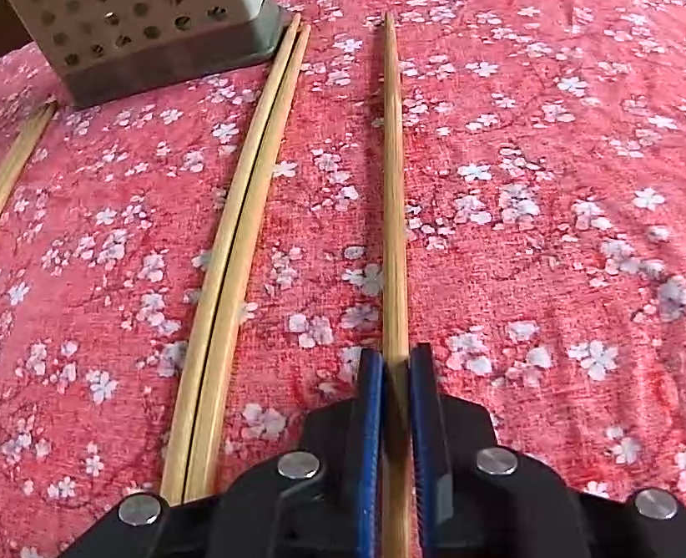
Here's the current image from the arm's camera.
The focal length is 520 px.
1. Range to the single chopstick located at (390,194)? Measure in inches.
About 6.4 in.
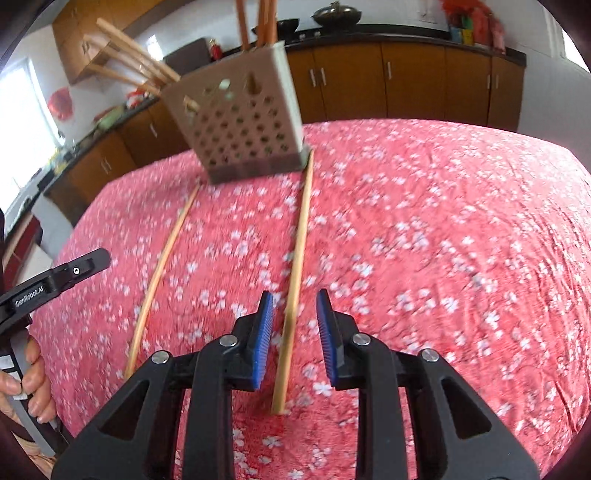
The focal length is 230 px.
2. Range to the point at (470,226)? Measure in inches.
About 6.0 in.
